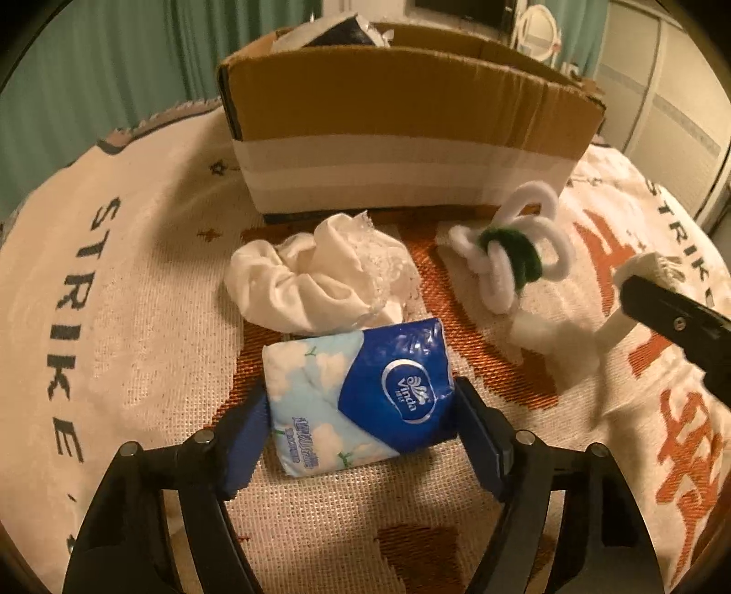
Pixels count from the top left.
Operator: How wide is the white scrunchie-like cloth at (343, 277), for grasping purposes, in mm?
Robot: approx. 42 millimeters
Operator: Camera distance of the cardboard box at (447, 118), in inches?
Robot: approx. 4.0 inches
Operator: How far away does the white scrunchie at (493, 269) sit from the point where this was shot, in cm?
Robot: approx. 13.0 centimeters
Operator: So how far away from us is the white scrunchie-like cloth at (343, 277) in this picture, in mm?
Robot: approx. 104 millimeters
